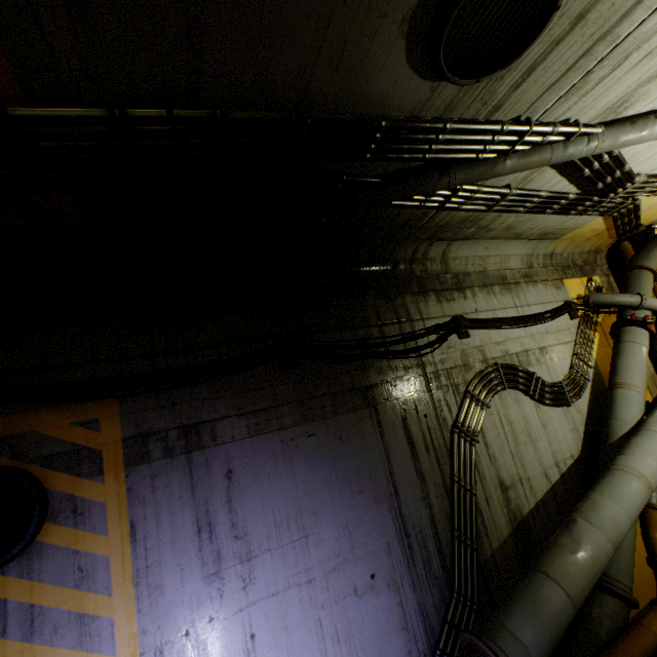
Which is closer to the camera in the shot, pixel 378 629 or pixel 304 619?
pixel 304 619

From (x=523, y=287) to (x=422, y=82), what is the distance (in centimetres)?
508

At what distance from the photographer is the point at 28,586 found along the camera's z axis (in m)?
2.80

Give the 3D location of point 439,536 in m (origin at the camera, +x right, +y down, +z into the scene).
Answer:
(1.45, 2.70, 4.27)

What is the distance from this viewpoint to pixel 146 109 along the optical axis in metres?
2.16

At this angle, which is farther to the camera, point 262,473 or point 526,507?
point 526,507

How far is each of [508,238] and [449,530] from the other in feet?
15.9

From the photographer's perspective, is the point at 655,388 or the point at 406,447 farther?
the point at 655,388

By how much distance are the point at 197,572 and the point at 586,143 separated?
225 inches

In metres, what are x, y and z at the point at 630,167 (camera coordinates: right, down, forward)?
(3.87, -2.06, 4.20)

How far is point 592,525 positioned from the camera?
3789 millimetres

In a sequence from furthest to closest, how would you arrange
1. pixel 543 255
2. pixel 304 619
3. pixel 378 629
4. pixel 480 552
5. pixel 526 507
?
pixel 543 255 → pixel 526 507 → pixel 480 552 → pixel 378 629 → pixel 304 619

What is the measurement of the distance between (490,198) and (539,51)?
1808 mm

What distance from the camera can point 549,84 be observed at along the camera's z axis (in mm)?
2717

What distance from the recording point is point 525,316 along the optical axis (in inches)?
236

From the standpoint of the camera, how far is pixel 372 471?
13.8ft

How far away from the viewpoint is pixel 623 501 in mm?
3994

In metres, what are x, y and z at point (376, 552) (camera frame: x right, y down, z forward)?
(0.57, 2.68, 3.92)

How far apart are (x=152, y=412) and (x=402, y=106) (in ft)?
12.2

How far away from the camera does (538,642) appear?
9.96ft

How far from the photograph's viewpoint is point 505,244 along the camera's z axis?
607cm

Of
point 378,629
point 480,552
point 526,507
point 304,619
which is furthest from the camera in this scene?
point 526,507

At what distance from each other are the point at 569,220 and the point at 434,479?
4.94m
